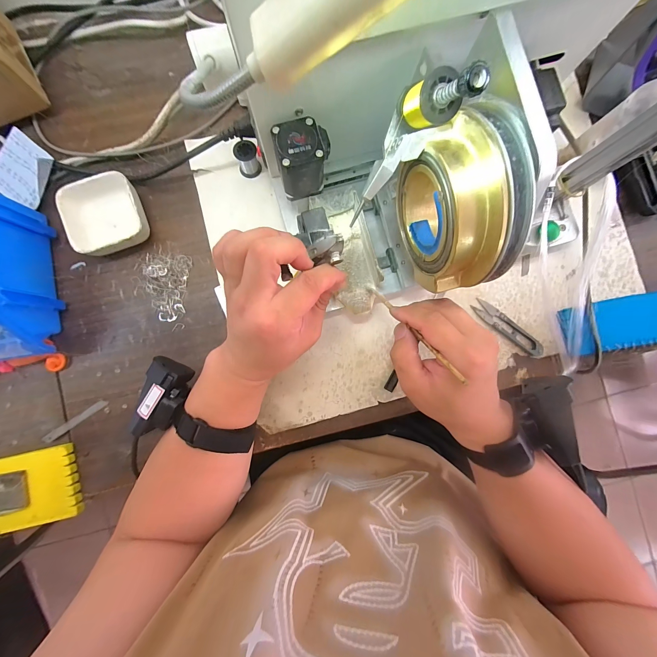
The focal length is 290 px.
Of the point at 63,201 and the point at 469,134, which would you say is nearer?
the point at 469,134

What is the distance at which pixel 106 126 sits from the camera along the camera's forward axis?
36.9 cm

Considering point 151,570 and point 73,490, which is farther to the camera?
point 73,490

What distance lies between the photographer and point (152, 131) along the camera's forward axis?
0.35m

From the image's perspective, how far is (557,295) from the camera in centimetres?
36.9

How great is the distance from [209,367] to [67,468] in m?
0.23

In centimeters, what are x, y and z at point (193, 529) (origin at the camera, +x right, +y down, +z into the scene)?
(-13.0, 19.3, 27.5)

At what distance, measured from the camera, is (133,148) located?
35.3 cm

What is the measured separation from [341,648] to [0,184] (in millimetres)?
596

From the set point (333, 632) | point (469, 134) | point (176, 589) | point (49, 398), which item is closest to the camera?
point (469, 134)

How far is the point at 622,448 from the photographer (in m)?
1.03

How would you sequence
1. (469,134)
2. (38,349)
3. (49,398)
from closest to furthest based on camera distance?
(469,134) < (38,349) < (49,398)

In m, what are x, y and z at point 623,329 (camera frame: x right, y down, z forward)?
(0.372, 0.001, 0.361)

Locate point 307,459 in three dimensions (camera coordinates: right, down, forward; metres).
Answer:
(-0.029, 0.178, 0.390)

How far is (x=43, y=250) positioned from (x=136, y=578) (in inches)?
14.17

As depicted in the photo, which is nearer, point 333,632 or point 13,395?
point 333,632

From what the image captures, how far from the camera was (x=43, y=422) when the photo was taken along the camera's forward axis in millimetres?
341

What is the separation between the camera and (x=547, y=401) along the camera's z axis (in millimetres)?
253

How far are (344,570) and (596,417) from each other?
1225 mm

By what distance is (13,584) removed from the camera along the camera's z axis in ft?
2.09

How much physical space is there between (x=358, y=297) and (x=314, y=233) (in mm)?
120

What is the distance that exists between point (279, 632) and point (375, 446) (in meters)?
0.23

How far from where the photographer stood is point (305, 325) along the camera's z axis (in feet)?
0.81
